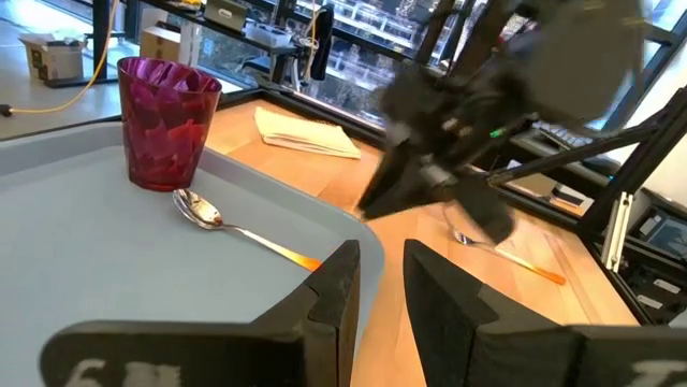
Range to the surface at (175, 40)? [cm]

Approximately 308cm

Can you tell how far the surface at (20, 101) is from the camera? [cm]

Approximately 199cm

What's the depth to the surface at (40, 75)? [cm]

Approximately 226cm

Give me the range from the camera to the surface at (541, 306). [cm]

Approximately 42cm

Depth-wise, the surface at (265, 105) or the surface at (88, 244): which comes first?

The surface at (88, 244)

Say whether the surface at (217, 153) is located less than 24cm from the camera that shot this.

No

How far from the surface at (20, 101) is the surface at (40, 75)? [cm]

Approximately 38cm

